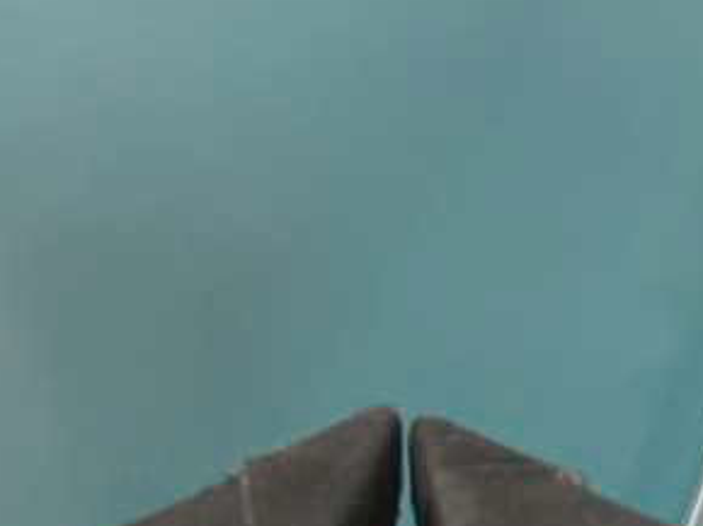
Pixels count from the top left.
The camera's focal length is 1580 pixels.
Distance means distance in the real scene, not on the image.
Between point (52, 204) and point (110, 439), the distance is 6 centimetres.
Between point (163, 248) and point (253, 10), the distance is 9 centimetres.
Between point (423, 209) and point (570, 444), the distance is 7 centimetres.
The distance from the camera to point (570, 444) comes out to 31 centimetres.
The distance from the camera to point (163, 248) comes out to 32 centimetres.
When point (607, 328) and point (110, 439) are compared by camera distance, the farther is point (607, 328).
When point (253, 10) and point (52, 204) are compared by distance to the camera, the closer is point (52, 204).
